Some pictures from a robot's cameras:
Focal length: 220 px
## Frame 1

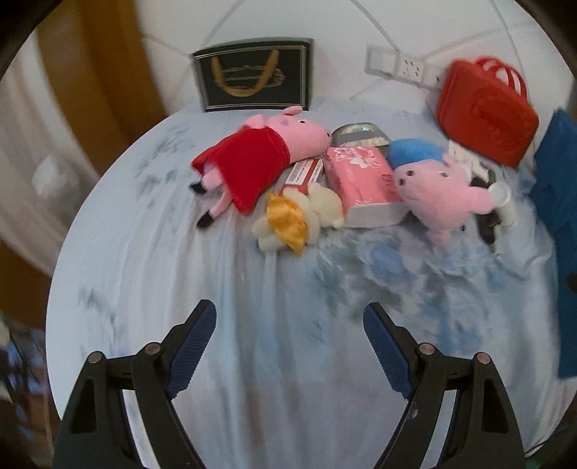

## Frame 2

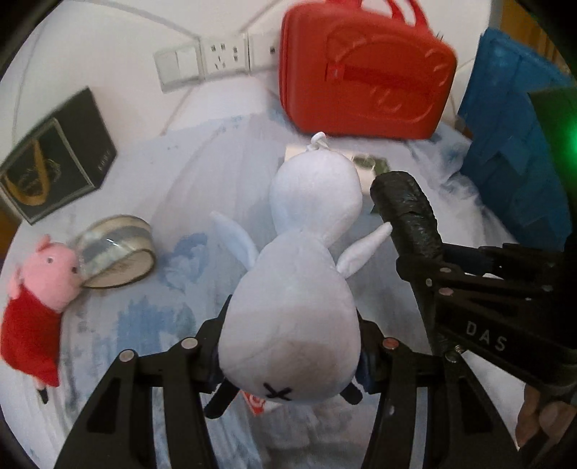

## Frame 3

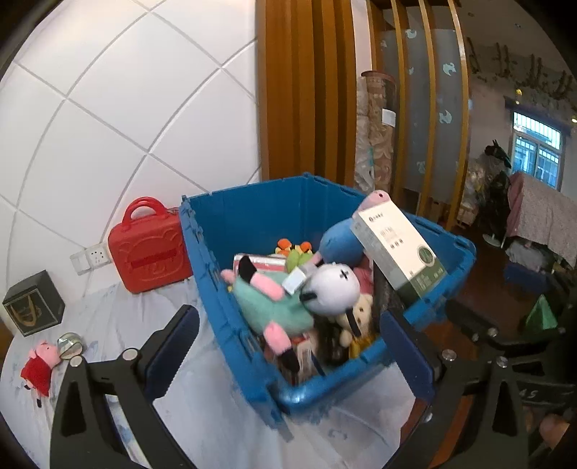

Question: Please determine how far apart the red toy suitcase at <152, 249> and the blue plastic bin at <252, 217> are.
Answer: ~0.335 m

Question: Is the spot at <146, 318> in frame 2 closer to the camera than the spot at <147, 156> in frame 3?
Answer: yep

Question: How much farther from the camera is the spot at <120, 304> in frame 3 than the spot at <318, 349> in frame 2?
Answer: 0.524 m

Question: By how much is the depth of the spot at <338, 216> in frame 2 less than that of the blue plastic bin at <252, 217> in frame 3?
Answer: 0.533 m

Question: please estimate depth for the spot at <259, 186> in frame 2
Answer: ~0.279 m

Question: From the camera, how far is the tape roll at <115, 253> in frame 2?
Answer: ~0.157 m

